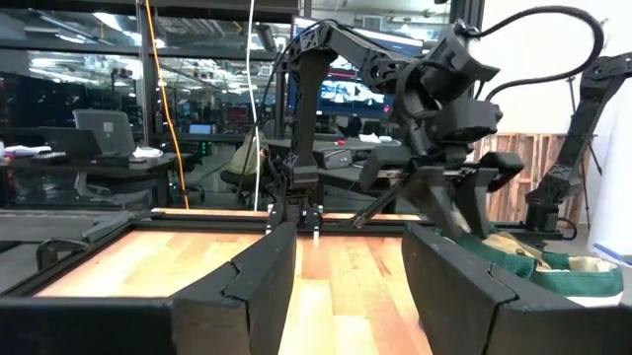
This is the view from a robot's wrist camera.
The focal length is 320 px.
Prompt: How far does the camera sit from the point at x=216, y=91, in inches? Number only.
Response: 140

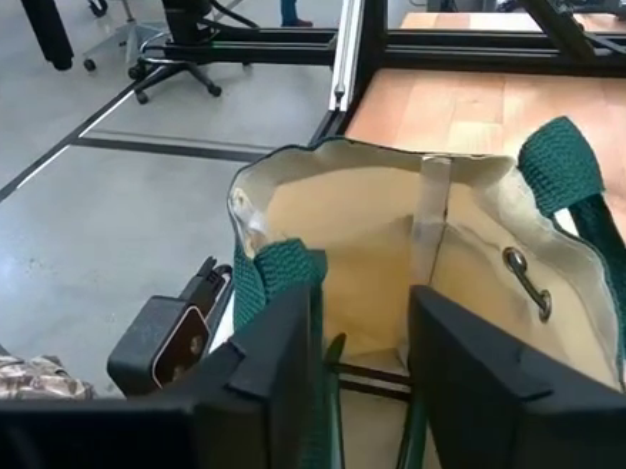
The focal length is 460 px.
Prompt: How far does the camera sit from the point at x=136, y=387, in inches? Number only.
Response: 9

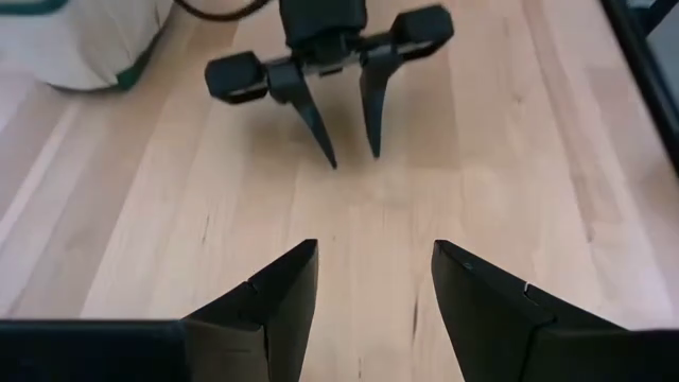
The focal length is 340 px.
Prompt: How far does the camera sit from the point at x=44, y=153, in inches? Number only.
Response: 12

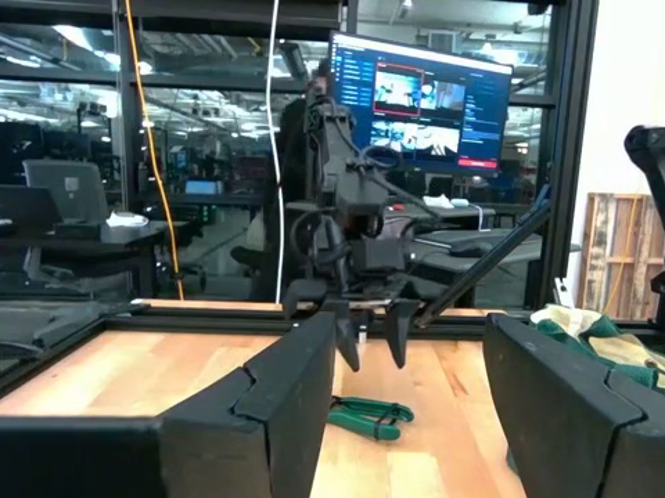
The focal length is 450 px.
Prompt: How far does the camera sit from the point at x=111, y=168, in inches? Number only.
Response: 144

